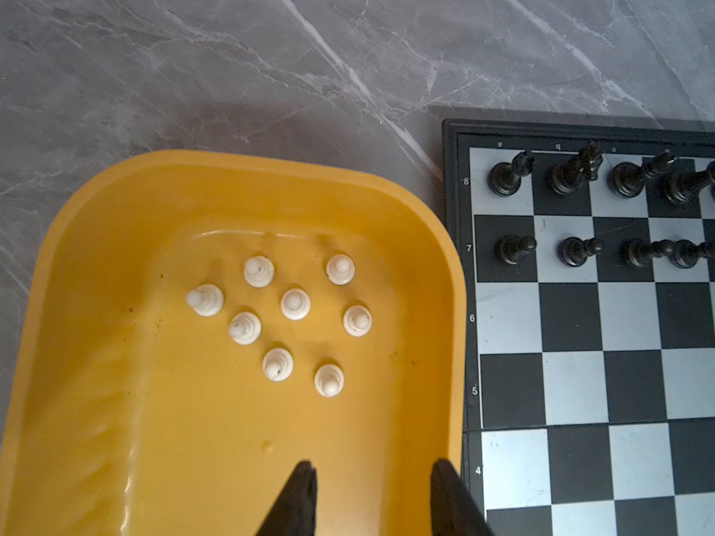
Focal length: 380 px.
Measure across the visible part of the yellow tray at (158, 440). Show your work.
True span ≈ 16.3 cm
Edges: (15, 373), (461, 414)
Span in the image = sqrt((461 - 15)^2 + (414 - 373)^2) = 448 px
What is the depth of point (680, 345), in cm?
21.3
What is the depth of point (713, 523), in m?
0.204
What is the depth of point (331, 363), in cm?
20.5
